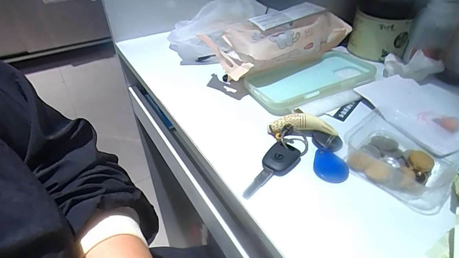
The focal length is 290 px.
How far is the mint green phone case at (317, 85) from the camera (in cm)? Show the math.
Edges: (254, 99), (369, 63)
True size: about 15.8 cm
Size in pixels = sqrt((369 - 254)^2 + (99 - 63)^2) = 121 px
Distance from the camera = focal length * true size / size in pixels = 290 * 15.8 / 121 = 37.9 cm
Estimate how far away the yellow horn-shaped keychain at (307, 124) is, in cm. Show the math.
Edges: (267, 130), (336, 130)
True size: about 7.2 cm
Size in pixels = 336 - 267 = 69 px
Distance from the camera = focal length * true size / size in pixels = 290 * 7.2 / 69 = 30.3 cm
